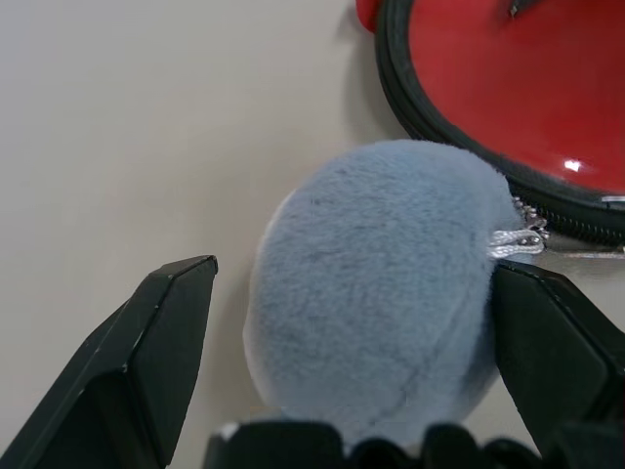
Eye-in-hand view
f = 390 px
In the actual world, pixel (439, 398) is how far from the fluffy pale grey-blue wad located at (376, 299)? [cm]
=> 2.5 cm
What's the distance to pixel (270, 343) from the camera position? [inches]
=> 3.4 in
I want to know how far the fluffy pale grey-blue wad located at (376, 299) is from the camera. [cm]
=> 7.9 cm
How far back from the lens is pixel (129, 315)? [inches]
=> 2.6 in
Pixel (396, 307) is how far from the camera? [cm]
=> 7.8 cm
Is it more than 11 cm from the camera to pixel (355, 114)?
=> yes
